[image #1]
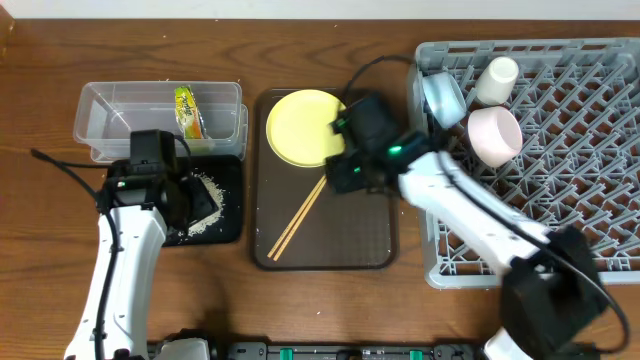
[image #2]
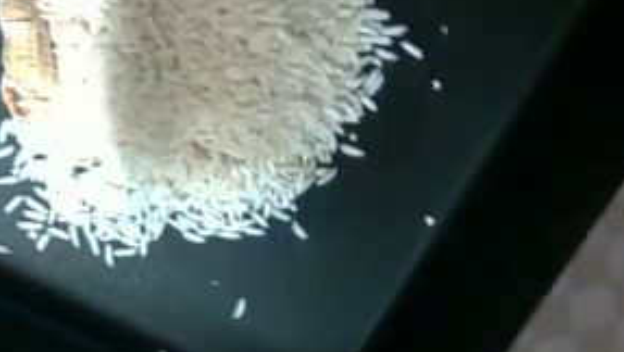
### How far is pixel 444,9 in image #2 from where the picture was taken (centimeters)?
19.5 centimeters

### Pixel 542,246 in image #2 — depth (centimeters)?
18.3 centimeters

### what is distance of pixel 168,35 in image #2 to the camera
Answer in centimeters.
17.3 centimeters

